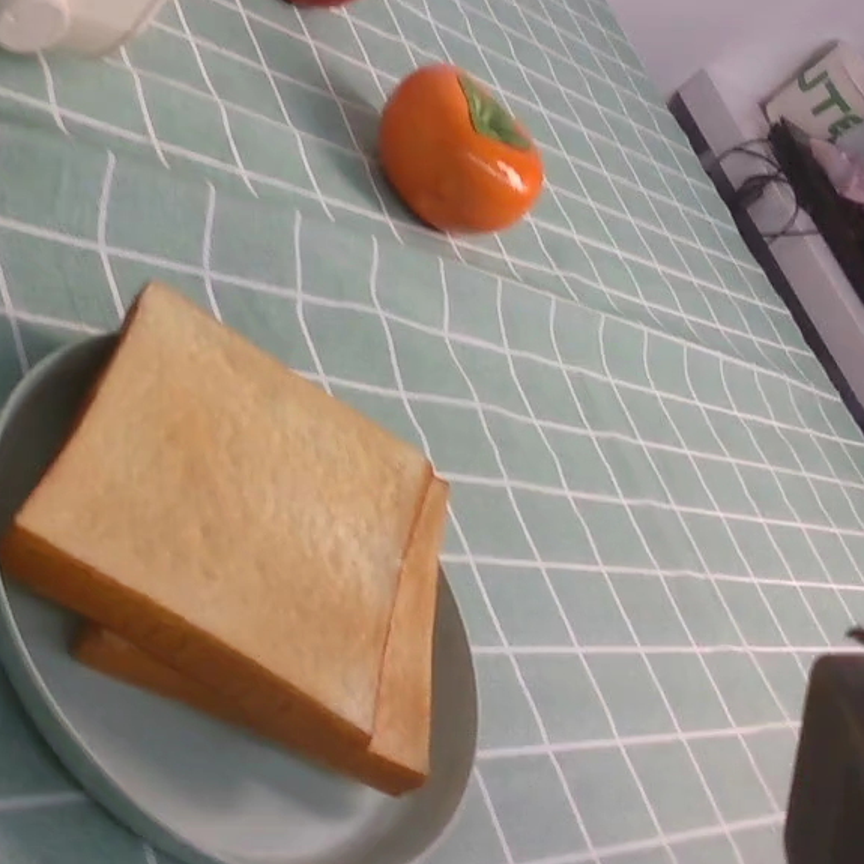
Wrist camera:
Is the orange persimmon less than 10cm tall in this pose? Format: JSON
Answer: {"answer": true}
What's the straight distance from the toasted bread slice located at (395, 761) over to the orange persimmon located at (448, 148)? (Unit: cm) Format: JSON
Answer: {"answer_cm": 33.4}
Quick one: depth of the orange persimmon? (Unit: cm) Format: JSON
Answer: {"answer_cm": 64.1}
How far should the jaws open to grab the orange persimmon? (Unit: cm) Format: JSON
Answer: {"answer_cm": 8.8}
